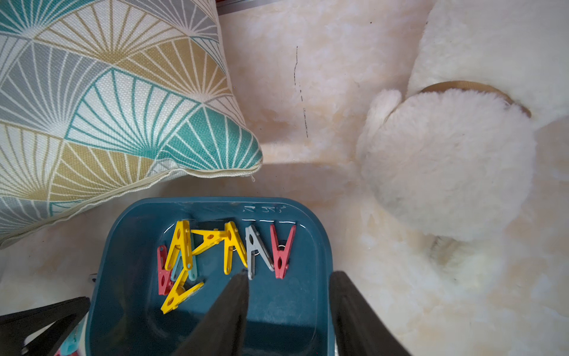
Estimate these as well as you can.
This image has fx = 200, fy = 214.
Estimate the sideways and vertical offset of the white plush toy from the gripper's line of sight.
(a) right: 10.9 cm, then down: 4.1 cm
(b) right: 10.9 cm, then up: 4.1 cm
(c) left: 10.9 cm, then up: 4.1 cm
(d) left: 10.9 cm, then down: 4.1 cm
(b)
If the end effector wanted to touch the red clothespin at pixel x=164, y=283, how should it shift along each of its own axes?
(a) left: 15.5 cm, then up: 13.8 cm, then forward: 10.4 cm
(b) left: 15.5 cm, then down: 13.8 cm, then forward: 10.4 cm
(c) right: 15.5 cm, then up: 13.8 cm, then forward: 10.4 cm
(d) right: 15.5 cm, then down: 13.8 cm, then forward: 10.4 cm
(b)
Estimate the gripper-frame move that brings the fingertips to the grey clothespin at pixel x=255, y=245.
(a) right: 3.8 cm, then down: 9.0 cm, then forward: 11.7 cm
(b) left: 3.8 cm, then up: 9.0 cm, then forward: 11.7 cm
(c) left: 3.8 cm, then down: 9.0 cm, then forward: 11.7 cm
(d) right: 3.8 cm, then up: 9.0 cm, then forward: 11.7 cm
(c)
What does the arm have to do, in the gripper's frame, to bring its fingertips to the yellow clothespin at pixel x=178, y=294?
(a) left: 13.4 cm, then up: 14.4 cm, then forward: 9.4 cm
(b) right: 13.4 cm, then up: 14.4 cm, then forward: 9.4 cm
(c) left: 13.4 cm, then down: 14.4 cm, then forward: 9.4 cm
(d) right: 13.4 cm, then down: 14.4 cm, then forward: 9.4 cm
(c)
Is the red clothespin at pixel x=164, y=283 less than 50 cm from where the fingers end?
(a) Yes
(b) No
(a)
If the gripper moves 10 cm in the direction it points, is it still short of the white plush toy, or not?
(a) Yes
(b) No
(b)
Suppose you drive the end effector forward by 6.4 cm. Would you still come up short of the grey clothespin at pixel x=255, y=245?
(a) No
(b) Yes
(b)
